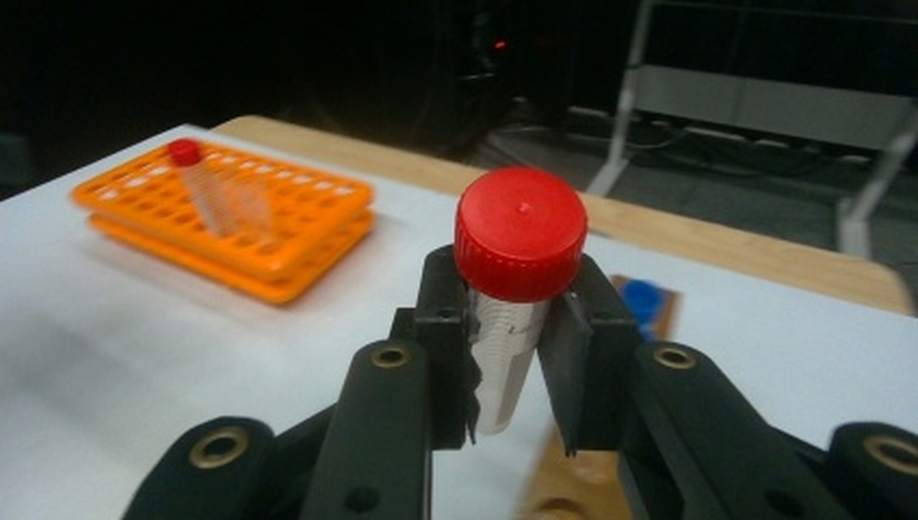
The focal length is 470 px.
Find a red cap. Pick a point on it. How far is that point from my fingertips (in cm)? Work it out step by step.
Where the fingertips would meet: pixel (495, 286), depth: about 11.2 cm
Red cap: pixel (520, 215), depth: about 8.0 cm
Ahead = object depth - fingertip depth = 8.0 - 11.2 = -3.2 cm
Right of the fingertips: about 0.2 cm
Down from the fingertips: about -1.4 cm
Distance = sqrt(ahead^2 + right^2 + down^2) = sqrt((-3.2)^2 + 0.2^2 + (-1.4)^2) = 3.5 cm
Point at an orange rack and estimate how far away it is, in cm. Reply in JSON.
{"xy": [269, 258], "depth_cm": 32.2}
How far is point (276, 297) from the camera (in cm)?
33.5
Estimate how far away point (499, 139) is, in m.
2.006
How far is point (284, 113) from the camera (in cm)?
163.1
